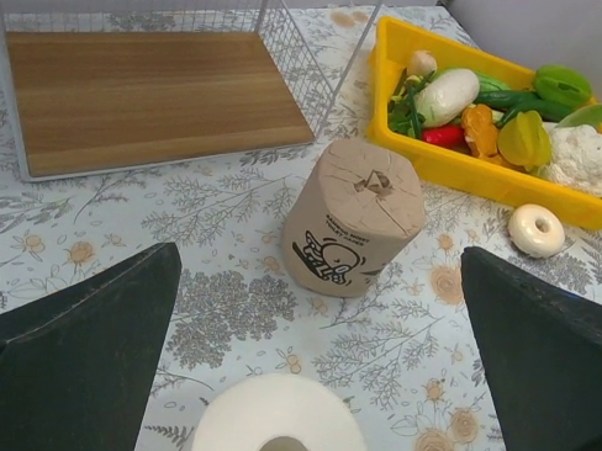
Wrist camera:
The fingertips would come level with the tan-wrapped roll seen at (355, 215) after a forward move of 15.5cm.
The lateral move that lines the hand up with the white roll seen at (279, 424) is 2.5cm to the left.
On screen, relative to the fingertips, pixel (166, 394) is lower.
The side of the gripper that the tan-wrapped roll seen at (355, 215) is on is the right.
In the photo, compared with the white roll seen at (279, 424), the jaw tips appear higher.
